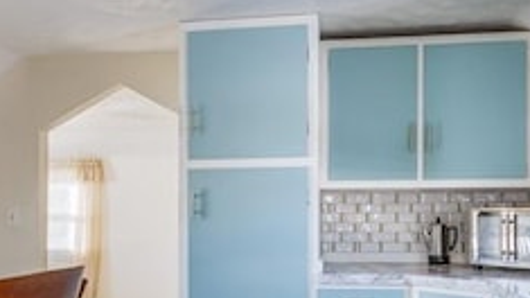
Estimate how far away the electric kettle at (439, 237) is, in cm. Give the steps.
Edges: (441, 217), (441, 264)
Physical size: about 24.6 cm
Size in the image = 264 - 217 = 47 px
Focal length: about 650 px
Depth = focal length * physical size / size in the image = 650 * 24.6 / 47 = 340.2 cm
